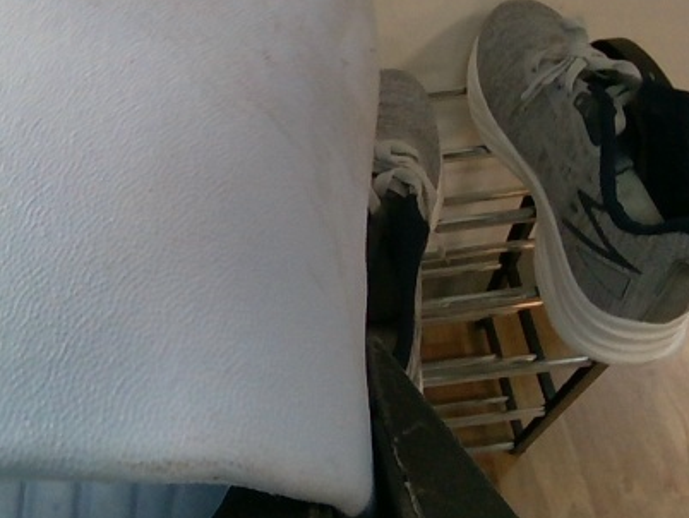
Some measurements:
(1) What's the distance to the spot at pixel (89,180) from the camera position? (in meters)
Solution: 0.066
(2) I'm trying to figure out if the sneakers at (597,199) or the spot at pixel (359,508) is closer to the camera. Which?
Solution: spot at pixel (359,508)
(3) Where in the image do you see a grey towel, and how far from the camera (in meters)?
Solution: No grey towel in view.
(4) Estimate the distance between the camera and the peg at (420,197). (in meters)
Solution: Peg not visible.
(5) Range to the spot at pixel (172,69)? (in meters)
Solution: 0.072
